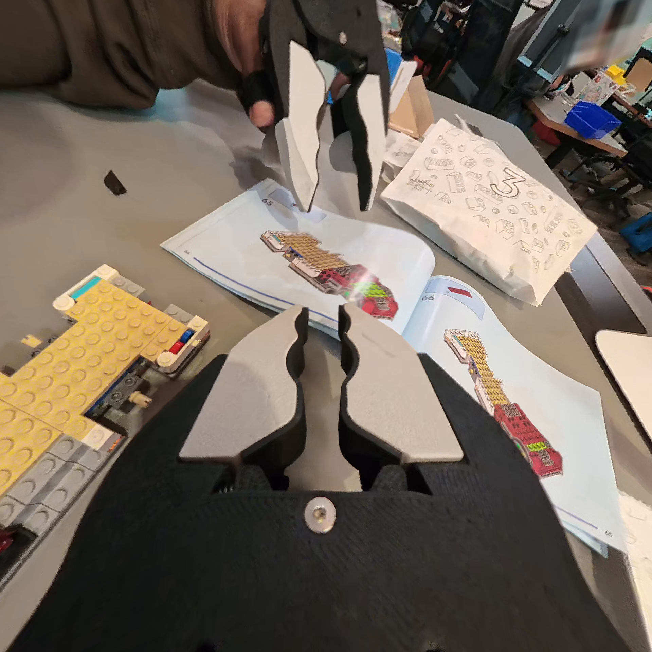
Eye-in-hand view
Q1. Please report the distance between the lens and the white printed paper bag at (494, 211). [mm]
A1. Maybe 264 mm.

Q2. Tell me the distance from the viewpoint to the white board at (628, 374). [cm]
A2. About 27.6 cm.

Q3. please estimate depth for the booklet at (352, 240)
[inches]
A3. About 9.0 in from the camera.

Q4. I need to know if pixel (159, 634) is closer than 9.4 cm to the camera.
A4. Yes

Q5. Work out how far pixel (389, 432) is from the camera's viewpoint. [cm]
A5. Roughly 6.9 cm.

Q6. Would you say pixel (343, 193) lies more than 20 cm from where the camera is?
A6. Yes

